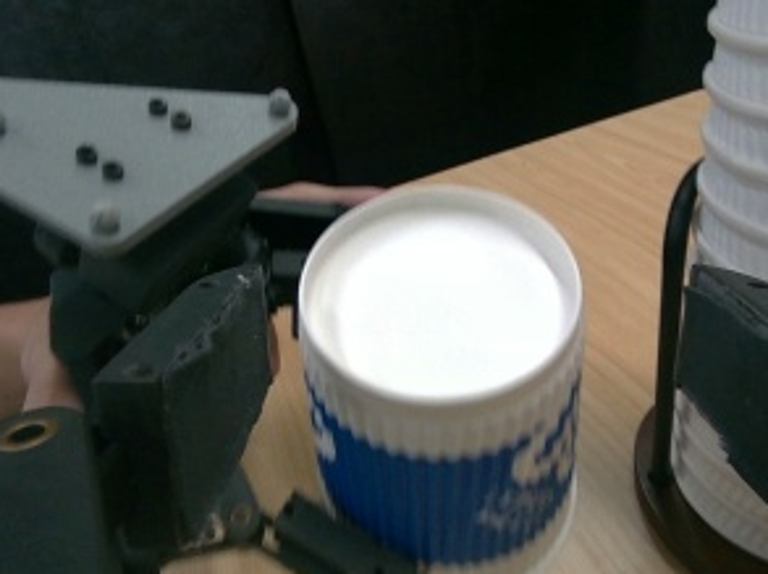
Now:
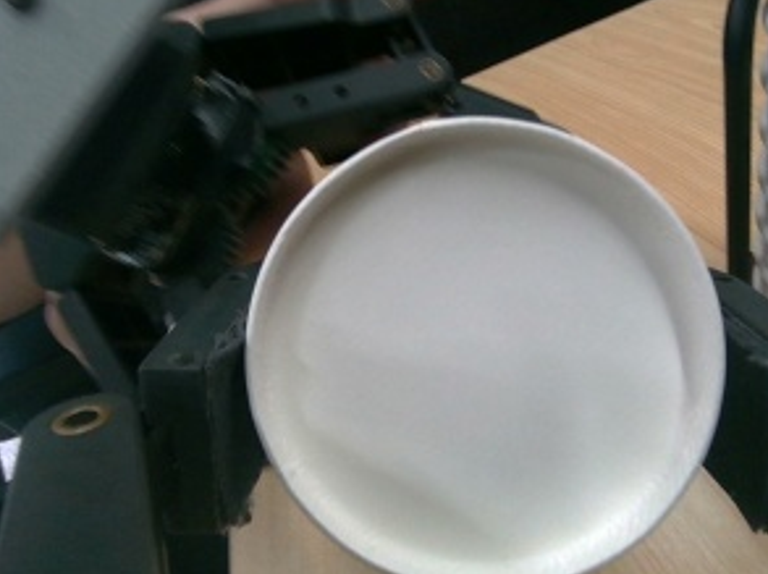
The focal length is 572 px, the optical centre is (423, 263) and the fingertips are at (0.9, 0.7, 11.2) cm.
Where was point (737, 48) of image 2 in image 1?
[675, 245]
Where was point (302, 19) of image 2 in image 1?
[314, 213]
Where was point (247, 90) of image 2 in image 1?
[267, 243]
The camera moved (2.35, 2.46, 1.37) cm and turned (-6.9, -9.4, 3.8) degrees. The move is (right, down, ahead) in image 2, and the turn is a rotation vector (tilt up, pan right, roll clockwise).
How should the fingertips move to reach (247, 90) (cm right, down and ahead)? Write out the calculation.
Same point in image 1: (267, 243)
Lens distortion: small
Corrected for the turn = (267, 243) rotated by (6.9, 9.4, -3.8) degrees = (360, 182)
Shift in x = 360 - 247 = 113 px
Pixels from centre = 360 - 423 = -63 px
Depth = (focal length * move right - pixels from centre * move ahead) / shift = (572 * 2.35 - (-63) * 1.37) / 113 = (1344.2 - (-86.31)) / 113 = 1430.51 / 113 = 12.7 cm
Right of the camera = (x - centre x) * depth / focal length = (247 - 423) * 12.7 / 572 = -3.9 cm
Down from the camera = (y - centre y) * depth / focal length = (90 - 263) * 12.7 / 572 = -3.8 cm
Offset = (right, down, depth) - fingertips = (-3.9, -3.8, 12.7) - (0.9, 0.7, 11.2) = (-4.8, -4.5, 1.5) cm
Would closing now pinch that exact spot? no
